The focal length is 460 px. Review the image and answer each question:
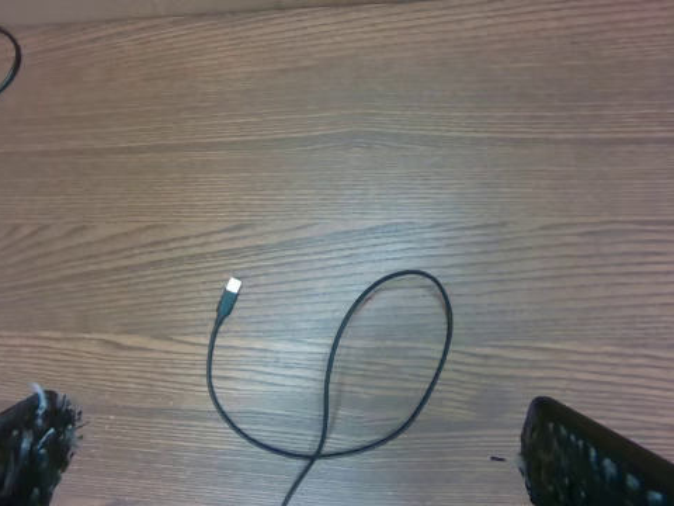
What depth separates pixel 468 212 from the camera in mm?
471

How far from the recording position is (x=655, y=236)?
1.506 feet

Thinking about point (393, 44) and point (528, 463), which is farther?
point (393, 44)

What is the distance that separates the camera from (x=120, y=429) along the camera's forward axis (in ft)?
1.477

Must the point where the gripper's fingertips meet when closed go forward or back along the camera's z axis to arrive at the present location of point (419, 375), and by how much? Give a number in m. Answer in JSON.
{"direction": "forward", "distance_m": 0.352}

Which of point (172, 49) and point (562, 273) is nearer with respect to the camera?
point (562, 273)

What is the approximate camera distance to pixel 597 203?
46.7 centimetres

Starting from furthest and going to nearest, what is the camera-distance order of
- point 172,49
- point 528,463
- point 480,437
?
point 172,49 → point 480,437 → point 528,463

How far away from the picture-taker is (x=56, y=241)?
0.487 meters

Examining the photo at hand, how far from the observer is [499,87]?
0.492m

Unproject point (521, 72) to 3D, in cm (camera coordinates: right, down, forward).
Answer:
(19.4, -19.1, 49.3)

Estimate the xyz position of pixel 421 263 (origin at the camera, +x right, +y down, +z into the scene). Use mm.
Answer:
(84, 11, 465)

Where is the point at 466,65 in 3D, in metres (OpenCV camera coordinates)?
(0.138, -0.201, 0.498)

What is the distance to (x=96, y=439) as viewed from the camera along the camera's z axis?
1.474 ft

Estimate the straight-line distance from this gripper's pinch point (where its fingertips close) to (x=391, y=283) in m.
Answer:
0.373

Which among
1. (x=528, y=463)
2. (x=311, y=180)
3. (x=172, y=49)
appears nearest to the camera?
(x=528, y=463)

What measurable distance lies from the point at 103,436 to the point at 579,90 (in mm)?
607

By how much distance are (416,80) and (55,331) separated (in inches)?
18.69

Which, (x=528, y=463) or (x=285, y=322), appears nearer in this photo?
(x=528, y=463)

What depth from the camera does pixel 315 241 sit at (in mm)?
473

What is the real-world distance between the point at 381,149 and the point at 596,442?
434 mm

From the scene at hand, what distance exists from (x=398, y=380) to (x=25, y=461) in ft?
1.300

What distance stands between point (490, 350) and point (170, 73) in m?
0.459

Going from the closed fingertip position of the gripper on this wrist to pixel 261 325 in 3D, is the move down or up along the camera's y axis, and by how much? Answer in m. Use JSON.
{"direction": "down", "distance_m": 0.039}

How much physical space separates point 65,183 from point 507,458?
0.544 metres

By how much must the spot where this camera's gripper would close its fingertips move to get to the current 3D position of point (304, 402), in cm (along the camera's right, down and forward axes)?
(-2.6, 11.3, 35.3)

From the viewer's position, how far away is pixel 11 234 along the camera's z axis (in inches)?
19.31
